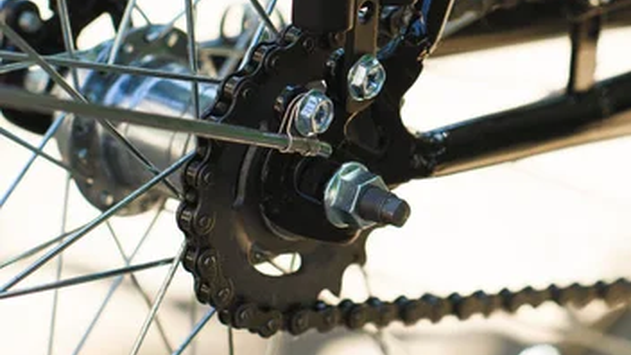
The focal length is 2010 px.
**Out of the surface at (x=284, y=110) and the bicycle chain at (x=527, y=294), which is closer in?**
The surface at (x=284, y=110).

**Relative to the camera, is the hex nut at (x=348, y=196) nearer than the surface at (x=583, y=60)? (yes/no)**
Yes.

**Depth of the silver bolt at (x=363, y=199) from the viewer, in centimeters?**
About 54.1 cm.

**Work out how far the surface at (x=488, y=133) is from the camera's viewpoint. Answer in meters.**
About 0.605 m.

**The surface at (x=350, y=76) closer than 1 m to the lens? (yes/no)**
Yes.

